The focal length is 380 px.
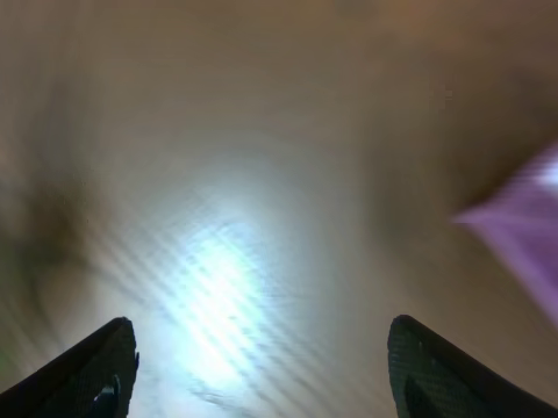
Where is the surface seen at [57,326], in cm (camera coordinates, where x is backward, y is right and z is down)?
(-22.6, -13.8, 7.4)

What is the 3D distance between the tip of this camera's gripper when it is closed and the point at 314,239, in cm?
8.6

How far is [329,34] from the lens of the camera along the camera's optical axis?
166 mm

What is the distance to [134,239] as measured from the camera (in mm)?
204

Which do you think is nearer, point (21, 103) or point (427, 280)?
point (427, 280)

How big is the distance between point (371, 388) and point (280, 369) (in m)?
0.043

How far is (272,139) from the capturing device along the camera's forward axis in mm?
177

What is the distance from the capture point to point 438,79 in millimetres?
155

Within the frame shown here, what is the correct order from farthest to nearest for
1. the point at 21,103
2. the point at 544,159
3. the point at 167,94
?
1. the point at 21,103
2. the point at 167,94
3. the point at 544,159

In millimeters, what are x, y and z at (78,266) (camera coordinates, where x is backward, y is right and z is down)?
(-217, -119, 34)

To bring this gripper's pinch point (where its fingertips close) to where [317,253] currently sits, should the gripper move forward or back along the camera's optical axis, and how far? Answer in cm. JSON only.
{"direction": "forward", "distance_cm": 8.0}

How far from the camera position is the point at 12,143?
0.225 metres

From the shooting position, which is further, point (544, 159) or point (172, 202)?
point (172, 202)

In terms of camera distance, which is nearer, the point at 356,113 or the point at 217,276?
the point at 356,113

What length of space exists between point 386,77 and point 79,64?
0.166 meters

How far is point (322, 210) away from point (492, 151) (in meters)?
0.071

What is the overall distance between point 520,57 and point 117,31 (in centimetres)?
18.8

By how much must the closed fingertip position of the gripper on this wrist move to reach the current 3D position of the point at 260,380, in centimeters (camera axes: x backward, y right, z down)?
(-9.4, -0.3, 5.2)

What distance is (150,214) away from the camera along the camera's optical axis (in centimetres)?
20.0

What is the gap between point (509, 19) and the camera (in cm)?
14.6

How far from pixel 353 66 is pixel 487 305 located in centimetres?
11.3

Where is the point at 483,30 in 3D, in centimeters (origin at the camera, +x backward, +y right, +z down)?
(-14.9, 7.9, -6.9)

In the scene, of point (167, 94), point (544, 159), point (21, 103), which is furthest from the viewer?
point (21, 103)

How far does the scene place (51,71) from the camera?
0.694 feet

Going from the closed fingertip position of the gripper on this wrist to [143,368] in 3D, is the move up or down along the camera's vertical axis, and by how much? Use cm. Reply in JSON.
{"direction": "down", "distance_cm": 5.7}

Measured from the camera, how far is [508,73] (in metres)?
0.148

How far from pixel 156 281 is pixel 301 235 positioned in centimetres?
8.6
